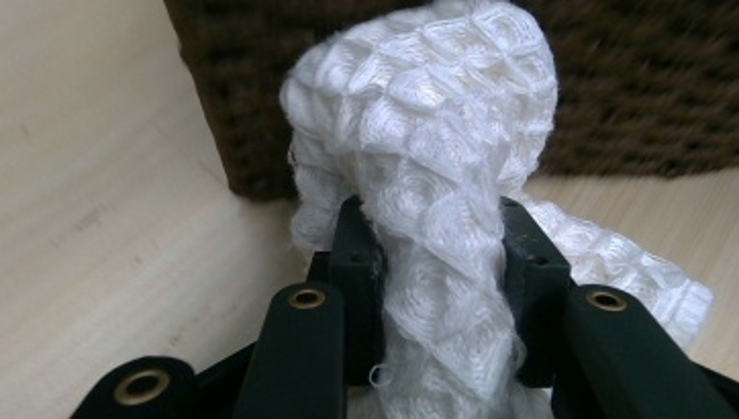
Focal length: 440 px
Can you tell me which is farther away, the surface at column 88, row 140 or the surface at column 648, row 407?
the surface at column 88, row 140

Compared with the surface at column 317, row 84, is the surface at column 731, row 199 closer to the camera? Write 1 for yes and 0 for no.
0

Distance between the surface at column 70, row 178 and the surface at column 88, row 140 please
2 centimetres

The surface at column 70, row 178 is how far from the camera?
18 centimetres

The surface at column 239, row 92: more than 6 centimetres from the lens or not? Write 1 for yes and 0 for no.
1

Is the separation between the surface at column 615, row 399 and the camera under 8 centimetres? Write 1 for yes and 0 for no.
1

